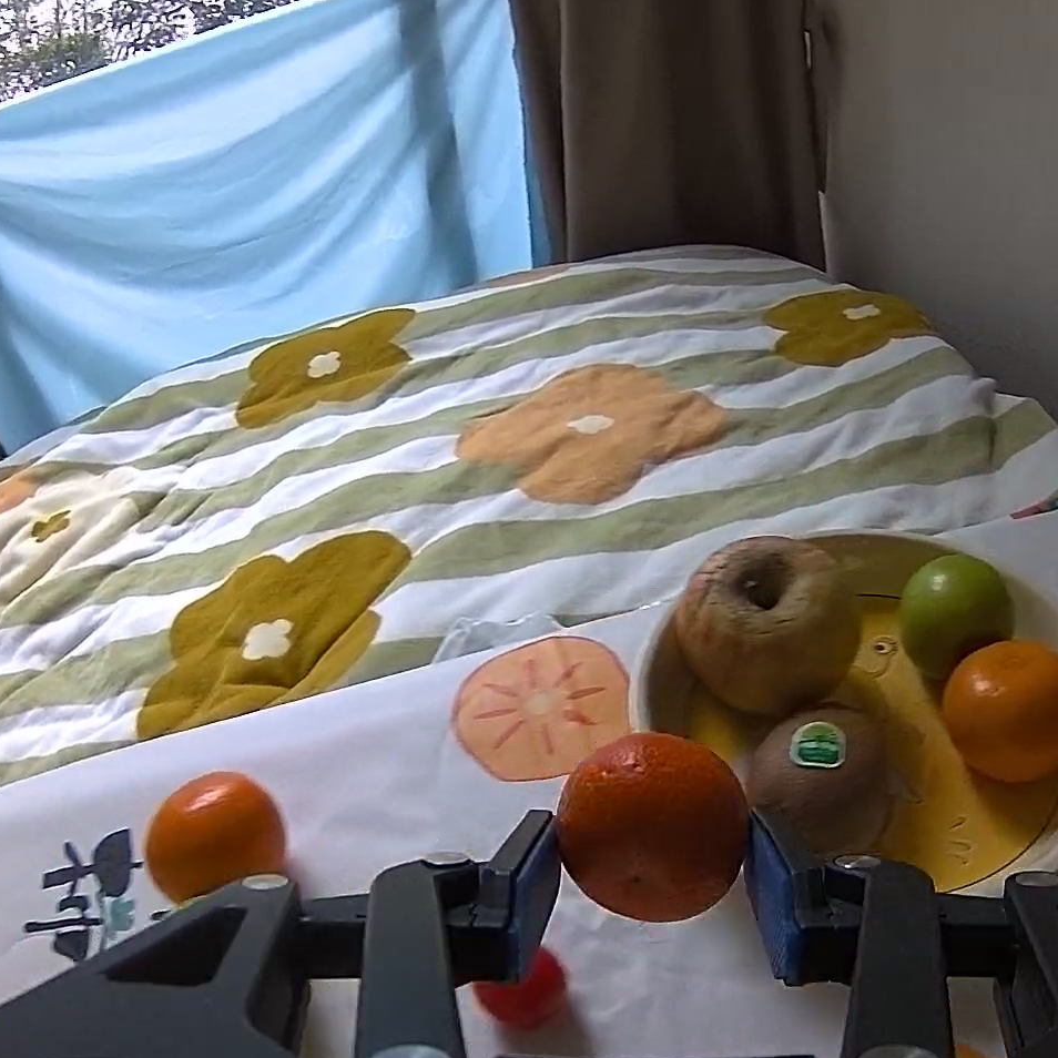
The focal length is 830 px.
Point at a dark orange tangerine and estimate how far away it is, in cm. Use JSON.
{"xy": [652, 826], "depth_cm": 13.5}
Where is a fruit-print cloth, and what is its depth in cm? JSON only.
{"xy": [400, 761], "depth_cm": 35.6}
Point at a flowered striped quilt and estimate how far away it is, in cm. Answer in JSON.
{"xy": [444, 428], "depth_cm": 93.0}
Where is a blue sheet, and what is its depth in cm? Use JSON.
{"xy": [203, 172], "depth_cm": 116.8}
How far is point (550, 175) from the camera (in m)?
1.34
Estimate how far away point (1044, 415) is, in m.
0.79
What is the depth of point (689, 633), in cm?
32.7
